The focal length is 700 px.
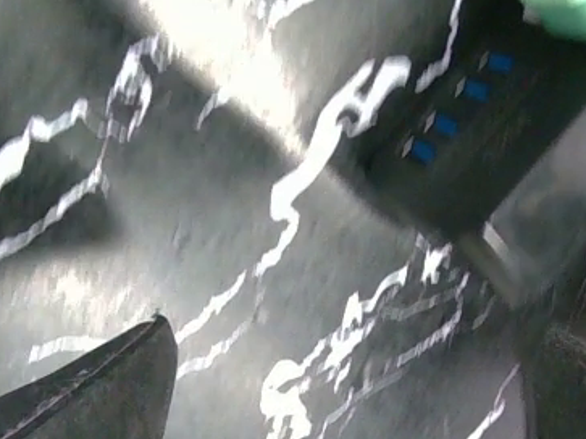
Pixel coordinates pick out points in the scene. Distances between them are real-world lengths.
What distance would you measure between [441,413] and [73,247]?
0.15 m

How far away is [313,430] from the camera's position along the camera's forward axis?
0.22m

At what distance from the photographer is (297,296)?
0.20m

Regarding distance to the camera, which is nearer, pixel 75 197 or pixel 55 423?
pixel 55 423

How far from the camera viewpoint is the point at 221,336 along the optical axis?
0.19 m

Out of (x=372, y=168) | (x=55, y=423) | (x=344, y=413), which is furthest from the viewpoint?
(x=344, y=413)

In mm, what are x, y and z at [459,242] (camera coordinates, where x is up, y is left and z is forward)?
(-5, -38, 157)

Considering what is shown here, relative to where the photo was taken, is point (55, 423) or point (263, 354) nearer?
point (55, 423)

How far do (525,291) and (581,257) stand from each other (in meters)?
0.10

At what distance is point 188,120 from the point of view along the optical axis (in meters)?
0.16

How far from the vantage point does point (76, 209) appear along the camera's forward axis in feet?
0.53

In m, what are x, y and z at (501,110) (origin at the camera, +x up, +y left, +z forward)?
(0.027, -0.051, 0.168)

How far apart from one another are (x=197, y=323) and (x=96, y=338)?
26 mm

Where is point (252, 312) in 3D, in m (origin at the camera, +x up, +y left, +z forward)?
(-0.026, 0.011, 0.194)

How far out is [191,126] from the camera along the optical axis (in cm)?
16.5

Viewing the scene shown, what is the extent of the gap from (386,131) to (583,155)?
0.178ft

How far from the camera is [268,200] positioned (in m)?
0.18

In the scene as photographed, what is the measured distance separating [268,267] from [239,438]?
0.06 metres

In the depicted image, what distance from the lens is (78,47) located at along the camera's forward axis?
0.15 meters

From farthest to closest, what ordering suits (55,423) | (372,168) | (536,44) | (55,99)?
(372,168) > (536,44) > (55,99) > (55,423)

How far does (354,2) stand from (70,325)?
0.10m

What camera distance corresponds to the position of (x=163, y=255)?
0.18 metres
